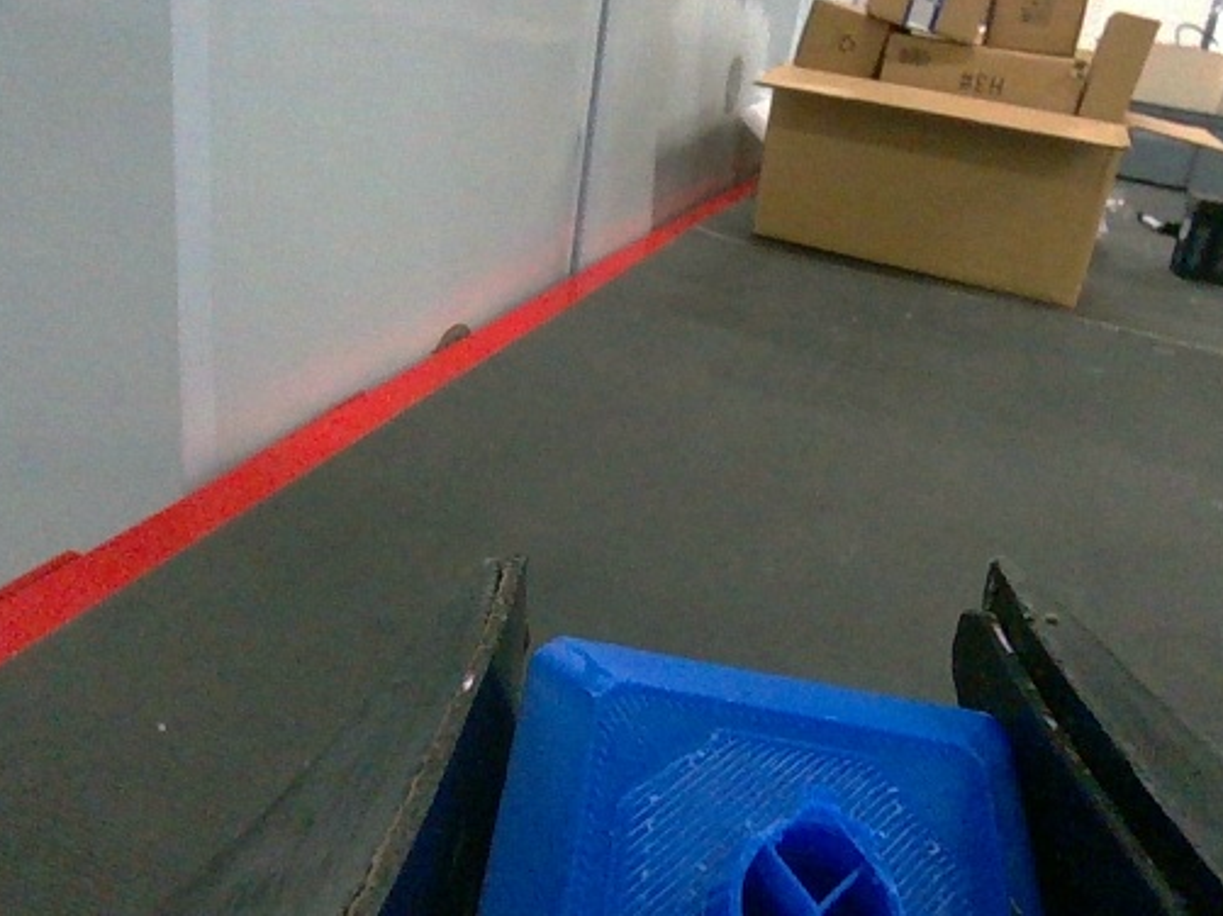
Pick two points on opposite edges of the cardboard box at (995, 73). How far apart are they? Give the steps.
Real size ≈ 25.8 cm
Endpoints: (885, 55), (1079, 88)
Size in pixels = √((1079 - 885)² + (88 - 55)²) = 197 px
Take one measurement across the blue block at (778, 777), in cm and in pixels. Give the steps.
Real size ≈ 4.0 cm
Endpoints: (507, 777), (1012, 777)
Size in pixels = 1012 - 507 = 505 px
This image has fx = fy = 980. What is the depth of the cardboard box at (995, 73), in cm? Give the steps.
Distance from the camera = focal length × real size / size in pixels = 980 × 25.8 / 197 = 128.3 cm
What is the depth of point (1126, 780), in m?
0.07
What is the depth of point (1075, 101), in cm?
127.2
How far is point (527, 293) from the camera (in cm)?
107.3
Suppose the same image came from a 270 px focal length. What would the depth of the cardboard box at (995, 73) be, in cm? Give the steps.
Distance from the camera = focal length × real size / size in pixels = 270 × 25.8 / 197 = 35.4 cm
